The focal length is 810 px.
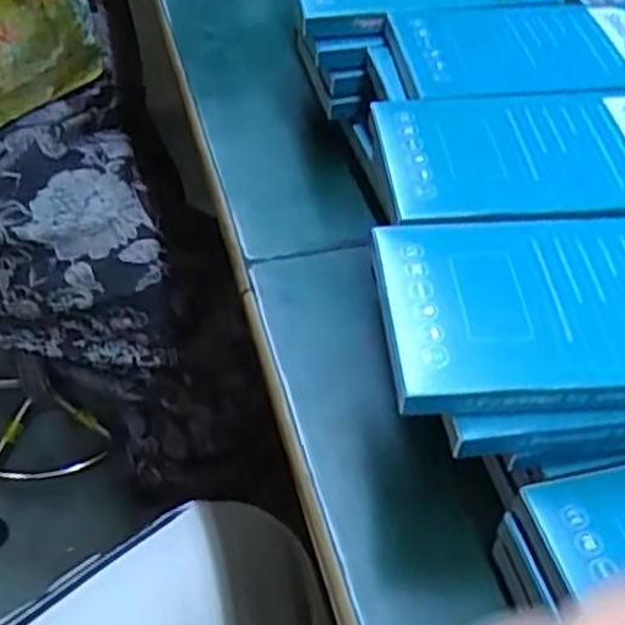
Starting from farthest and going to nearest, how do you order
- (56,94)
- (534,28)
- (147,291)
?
1. (56,94)
2. (147,291)
3. (534,28)

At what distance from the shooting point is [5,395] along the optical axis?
1085mm

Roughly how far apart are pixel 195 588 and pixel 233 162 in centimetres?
29.4

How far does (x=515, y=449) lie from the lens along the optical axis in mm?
273

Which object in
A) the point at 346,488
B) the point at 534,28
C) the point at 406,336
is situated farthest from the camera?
the point at 534,28

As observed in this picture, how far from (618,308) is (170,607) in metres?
0.389

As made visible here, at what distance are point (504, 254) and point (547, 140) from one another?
0.076 metres

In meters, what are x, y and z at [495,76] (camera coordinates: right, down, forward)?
(0.084, -0.108, 0.380)

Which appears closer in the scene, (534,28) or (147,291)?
(534,28)

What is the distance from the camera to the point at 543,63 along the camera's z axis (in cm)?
38.7

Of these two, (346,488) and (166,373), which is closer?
(346,488)

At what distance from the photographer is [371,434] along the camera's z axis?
34.8cm

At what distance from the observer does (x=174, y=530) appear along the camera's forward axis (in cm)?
56.3

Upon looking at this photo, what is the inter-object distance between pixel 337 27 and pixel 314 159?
0.072 m

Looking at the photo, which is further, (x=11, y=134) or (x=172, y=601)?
(x=11, y=134)

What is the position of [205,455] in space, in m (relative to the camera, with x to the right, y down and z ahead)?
(-0.099, 0.132, 0.748)

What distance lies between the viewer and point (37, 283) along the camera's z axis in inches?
25.49

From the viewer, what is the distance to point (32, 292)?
25.67 inches

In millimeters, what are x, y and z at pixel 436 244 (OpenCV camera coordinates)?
(46, -25, 304)

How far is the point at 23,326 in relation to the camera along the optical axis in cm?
68.1

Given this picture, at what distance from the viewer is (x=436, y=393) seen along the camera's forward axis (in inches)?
10.11

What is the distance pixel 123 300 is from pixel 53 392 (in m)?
0.448

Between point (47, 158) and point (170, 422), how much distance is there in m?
0.257
